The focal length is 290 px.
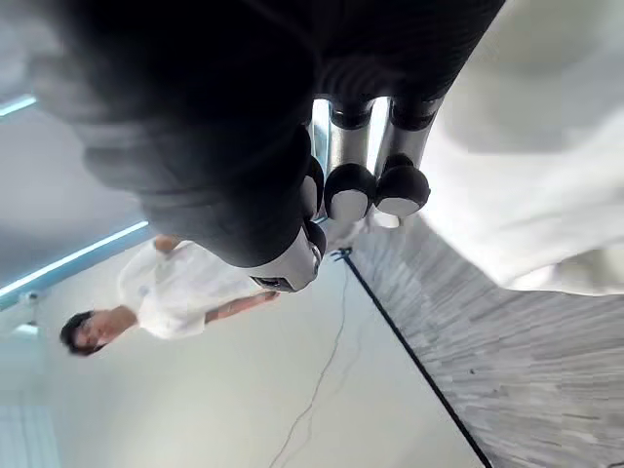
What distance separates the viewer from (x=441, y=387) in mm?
1975

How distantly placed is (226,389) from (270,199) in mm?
2037

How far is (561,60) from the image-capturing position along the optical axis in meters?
0.149

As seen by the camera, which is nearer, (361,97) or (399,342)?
(361,97)

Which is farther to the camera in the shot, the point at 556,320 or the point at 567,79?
the point at 556,320

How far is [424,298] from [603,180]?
1624 millimetres

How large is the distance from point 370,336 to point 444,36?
224.1 cm

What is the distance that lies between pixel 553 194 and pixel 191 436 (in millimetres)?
2047

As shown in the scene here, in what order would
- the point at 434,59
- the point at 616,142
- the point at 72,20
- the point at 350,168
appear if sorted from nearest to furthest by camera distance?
the point at 72,20 → the point at 434,59 → the point at 350,168 → the point at 616,142

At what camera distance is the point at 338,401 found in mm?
1932

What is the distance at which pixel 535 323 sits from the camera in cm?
100.7

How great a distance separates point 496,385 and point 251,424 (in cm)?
134.0

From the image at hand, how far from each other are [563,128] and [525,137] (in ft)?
0.061

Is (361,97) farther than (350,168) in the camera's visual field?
No

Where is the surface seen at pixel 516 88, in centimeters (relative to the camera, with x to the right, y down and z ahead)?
(12.2, -9.0, 16.9)

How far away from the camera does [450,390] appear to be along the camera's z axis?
6.034 ft

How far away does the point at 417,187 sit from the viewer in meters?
0.114

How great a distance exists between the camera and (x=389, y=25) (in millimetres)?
61

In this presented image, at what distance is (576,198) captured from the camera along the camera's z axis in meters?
0.179

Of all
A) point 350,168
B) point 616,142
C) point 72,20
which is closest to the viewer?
point 72,20

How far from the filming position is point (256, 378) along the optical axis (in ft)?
6.176

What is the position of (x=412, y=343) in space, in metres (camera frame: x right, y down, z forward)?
(0.778, 0.704, 2.096)

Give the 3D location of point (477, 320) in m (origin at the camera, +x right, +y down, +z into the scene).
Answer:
(0.765, 0.334, 1.300)
